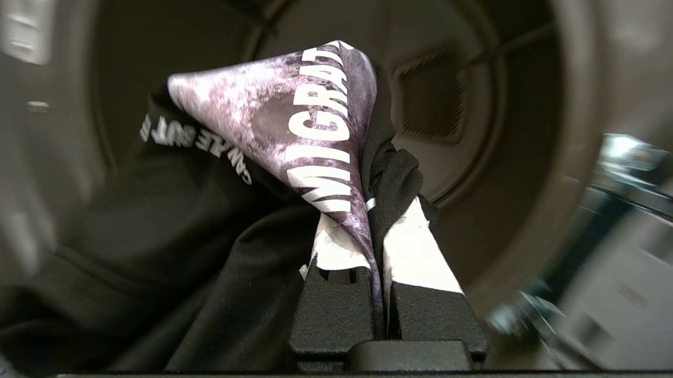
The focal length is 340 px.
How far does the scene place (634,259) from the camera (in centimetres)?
20.9

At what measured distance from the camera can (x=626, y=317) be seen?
0.212 metres

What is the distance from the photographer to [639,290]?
205mm

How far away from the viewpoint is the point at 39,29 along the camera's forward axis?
0.928 feet

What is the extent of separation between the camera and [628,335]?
0.699ft
